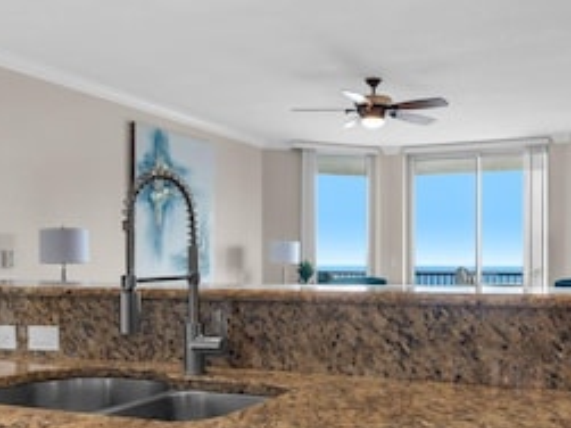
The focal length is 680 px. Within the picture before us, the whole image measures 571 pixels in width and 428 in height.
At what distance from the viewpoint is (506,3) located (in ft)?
12.0

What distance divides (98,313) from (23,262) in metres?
3.22

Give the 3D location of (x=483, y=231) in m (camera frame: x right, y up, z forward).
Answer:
(2.37, -0.21, 7.79)

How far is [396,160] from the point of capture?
26.6ft

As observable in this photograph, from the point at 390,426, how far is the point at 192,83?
475 centimetres

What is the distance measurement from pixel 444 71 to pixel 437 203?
3240 millimetres

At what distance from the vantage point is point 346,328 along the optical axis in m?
1.63

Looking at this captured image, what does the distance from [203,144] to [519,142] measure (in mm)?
3478

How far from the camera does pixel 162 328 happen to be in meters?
1.90

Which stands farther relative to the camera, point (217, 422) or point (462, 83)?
point (462, 83)

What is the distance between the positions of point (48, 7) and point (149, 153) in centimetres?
218

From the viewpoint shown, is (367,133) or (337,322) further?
(367,133)

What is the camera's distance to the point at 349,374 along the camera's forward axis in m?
1.61

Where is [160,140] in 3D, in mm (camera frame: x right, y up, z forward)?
(-1071, 638, 6279)

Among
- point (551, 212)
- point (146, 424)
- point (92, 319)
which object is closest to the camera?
point (146, 424)

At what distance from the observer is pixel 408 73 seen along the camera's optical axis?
5.13 m

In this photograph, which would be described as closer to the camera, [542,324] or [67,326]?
[542,324]

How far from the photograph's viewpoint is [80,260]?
4422 millimetres

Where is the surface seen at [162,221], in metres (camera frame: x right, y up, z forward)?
(-1.05, -0.09, 6.22)

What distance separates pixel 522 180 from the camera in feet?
24.6

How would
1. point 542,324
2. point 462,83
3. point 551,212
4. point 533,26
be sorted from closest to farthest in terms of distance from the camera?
point 542,324 < point 533,26 < point 462,83 < point 551,212

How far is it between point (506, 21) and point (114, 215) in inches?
138

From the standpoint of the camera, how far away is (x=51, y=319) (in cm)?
208
